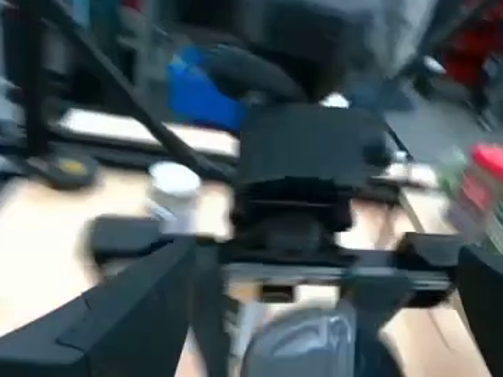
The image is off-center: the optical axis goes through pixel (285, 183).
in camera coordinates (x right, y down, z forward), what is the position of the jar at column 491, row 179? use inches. 7.2, -0.2, 16.0
